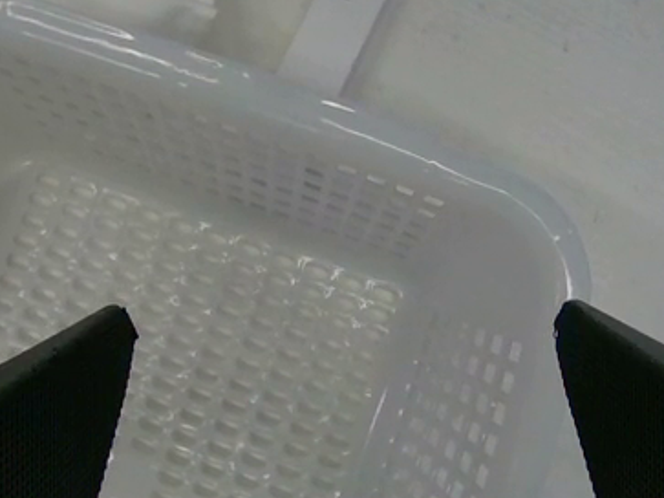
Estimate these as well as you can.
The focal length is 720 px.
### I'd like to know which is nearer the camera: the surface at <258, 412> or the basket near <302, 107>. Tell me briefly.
The basket near <302, 107> is in front.

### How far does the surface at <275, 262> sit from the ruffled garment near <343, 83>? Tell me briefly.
This photo doesn't show any ruffled garment.

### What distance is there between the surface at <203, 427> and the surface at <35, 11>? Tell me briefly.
~18.3cm

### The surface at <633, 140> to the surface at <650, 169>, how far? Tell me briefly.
It's about 1.6cm.

